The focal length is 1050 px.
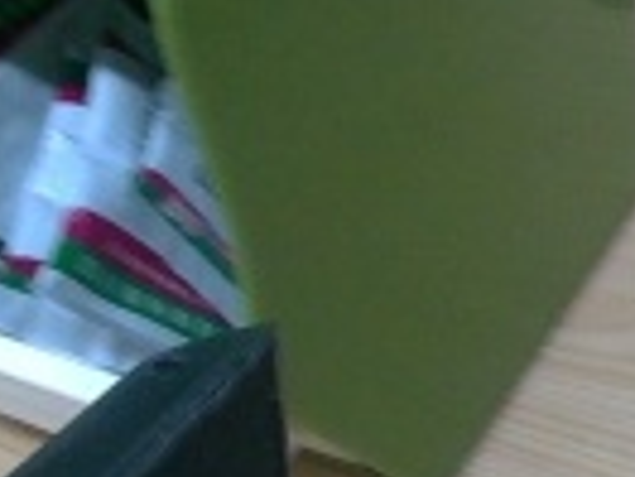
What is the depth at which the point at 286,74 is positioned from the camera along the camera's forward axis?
0.153 m

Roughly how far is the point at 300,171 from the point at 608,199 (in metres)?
0.120

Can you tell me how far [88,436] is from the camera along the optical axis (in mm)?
78

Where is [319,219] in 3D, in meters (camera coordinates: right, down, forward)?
(0.001, -0.003, 0.165)

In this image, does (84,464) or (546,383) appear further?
(546,383)

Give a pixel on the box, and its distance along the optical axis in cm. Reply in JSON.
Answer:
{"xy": [425, 118], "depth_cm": 18.3}

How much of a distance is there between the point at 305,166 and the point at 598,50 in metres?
0.103

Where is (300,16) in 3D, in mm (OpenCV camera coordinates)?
(-1, -30, 154)

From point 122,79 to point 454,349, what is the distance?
0.083 meters

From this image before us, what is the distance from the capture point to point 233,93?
0.480 ft

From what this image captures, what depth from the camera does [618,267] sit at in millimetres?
255

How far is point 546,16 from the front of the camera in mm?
210

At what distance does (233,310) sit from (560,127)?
80 mm

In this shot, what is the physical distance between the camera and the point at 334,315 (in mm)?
172

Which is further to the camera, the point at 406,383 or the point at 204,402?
the point at 406,383

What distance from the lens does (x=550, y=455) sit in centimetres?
21.6

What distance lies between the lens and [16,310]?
0.683ft

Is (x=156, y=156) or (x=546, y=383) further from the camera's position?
(x=546, y=383)
